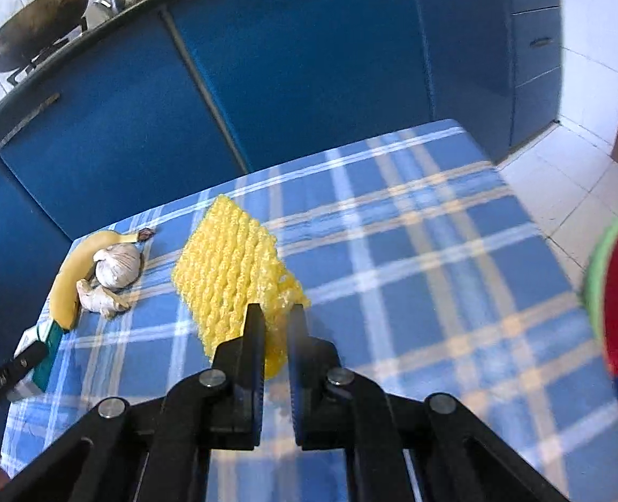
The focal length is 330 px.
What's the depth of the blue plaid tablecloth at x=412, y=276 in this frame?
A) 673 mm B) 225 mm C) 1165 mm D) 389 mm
B

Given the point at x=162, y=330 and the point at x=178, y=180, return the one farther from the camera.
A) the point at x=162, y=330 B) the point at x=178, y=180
B

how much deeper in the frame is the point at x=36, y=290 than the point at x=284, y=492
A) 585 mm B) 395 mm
B

